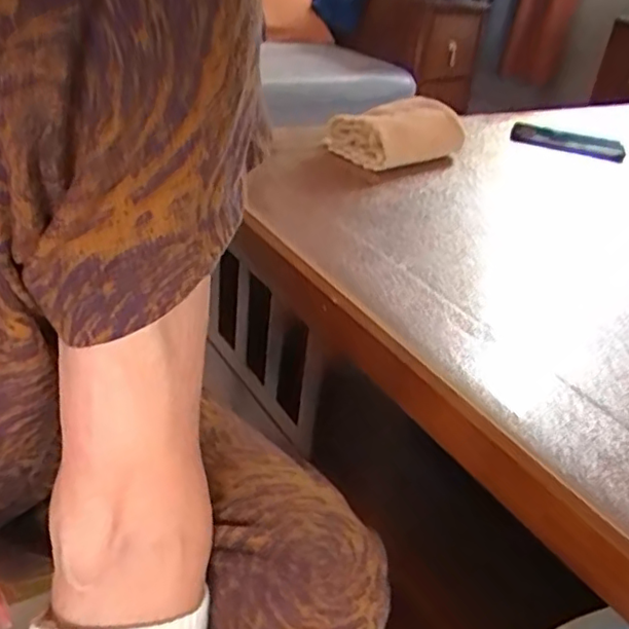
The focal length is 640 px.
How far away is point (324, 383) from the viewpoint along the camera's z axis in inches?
21.91

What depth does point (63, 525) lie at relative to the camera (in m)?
0.28

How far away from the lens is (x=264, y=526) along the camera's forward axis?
1.057ft

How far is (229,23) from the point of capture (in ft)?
0.66

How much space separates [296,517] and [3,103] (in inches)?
9.33

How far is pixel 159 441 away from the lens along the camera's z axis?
0.862 feet

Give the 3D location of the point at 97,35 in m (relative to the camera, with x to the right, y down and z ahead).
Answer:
(-0.061, -0.079, 0.181)

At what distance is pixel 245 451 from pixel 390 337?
0.406 feet

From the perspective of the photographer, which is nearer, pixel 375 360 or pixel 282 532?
pixel 282 532

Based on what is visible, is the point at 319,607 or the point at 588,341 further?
the point at 588,341

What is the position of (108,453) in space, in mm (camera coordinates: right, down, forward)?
(-83, 56, 258)

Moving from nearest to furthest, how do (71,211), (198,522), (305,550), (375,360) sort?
(71,211)
(198,522)
(305,550)
(375,360)

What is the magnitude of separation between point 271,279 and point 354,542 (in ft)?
0.90

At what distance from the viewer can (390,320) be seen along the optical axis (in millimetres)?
439

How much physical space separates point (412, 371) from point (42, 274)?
9.32 inches

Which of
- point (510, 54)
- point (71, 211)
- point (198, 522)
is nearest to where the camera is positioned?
point (71, 211)

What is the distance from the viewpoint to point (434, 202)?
629 mm

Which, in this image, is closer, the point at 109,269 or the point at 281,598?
the point at 109,269

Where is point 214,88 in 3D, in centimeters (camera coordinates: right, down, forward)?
(-3.2, -7.3, 20.7)

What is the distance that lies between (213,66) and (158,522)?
186 mm

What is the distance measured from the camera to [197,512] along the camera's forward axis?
28.6 cm

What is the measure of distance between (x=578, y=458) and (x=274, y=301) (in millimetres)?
304

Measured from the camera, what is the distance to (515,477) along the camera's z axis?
34.3 centimetres
